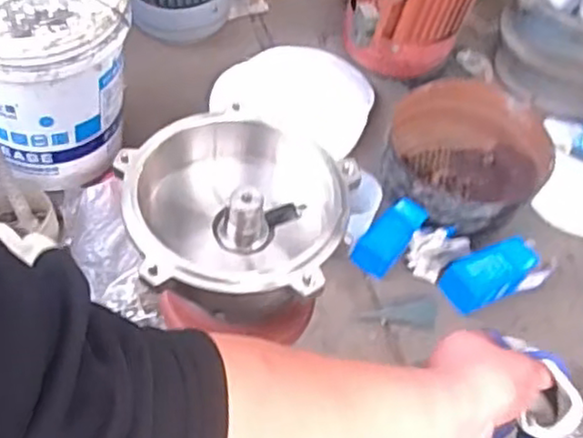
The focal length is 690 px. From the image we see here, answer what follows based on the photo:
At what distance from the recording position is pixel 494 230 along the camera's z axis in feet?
3.83

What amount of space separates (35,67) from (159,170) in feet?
1.19

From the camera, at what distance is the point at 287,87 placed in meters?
1.36

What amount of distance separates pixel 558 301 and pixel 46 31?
34.66 inches

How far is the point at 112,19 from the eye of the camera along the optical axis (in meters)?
0.91

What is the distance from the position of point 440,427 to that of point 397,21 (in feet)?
2.93

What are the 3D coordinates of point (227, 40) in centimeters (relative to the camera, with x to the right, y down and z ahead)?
(-13.1, -35.5, 137.7)

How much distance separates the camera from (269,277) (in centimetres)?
55.4

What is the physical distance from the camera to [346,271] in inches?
43.20

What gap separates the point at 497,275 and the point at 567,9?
0.52 metres

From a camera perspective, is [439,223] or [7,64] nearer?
[7,64]

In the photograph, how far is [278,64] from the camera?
4.459ft

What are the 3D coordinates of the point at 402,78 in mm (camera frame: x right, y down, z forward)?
(199, -262, 1358)

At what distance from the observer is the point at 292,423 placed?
0.44 metres

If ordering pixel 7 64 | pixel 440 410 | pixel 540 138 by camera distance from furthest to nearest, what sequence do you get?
pixel 540 138, pixel 7 64, pixel 440 410

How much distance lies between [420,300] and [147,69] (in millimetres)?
712

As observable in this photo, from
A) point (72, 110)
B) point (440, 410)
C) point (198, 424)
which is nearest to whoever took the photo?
point (198, 424)

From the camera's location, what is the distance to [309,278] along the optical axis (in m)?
0.56

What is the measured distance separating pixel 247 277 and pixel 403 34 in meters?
0.85

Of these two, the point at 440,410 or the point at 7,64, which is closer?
the point at 440,410

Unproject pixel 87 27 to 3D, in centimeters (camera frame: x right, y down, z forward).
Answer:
(-27.2, -25.6, 88.9)

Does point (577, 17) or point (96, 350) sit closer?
point (96, 350)

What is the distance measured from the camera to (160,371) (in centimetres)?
40.5
